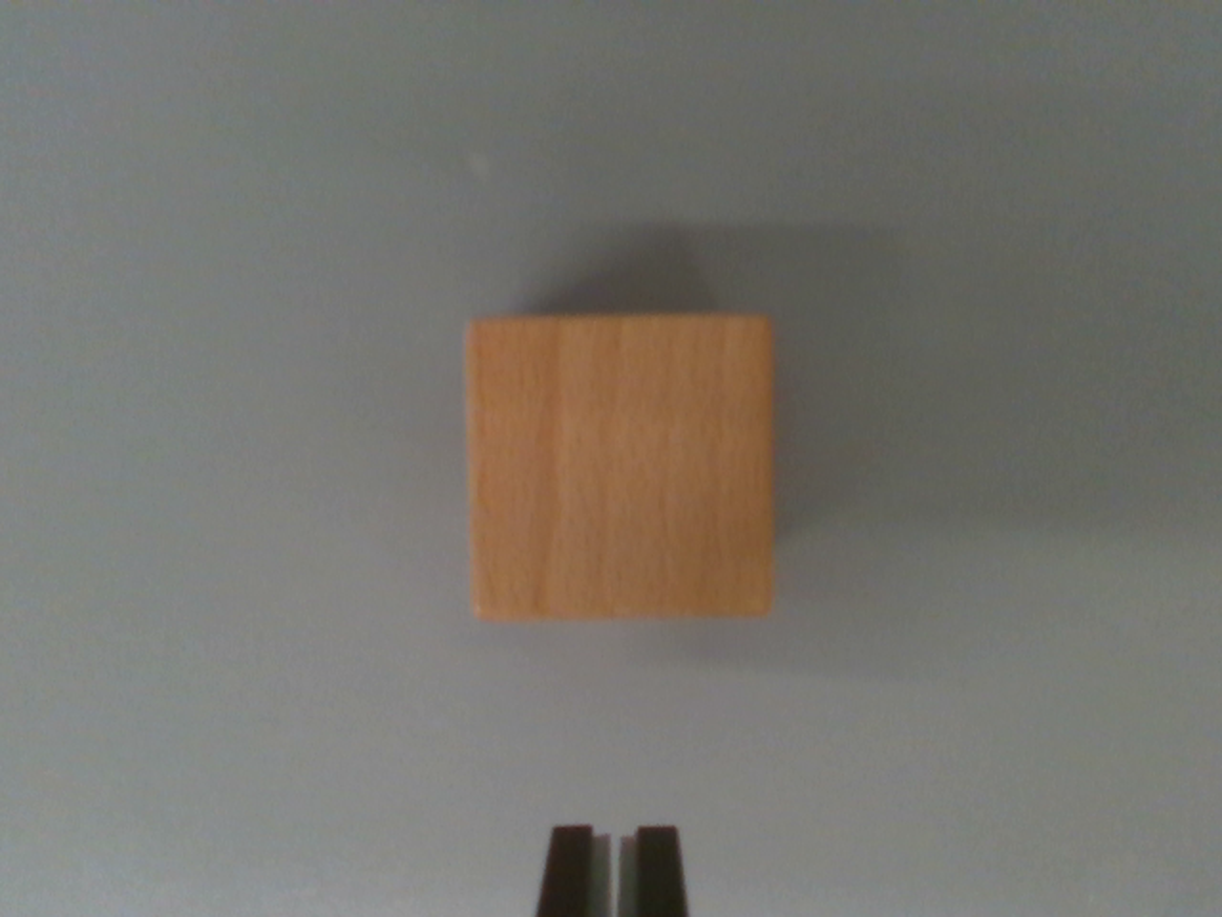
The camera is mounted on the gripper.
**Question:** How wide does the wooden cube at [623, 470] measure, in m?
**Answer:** 0.043

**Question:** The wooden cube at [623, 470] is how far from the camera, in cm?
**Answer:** 16.6

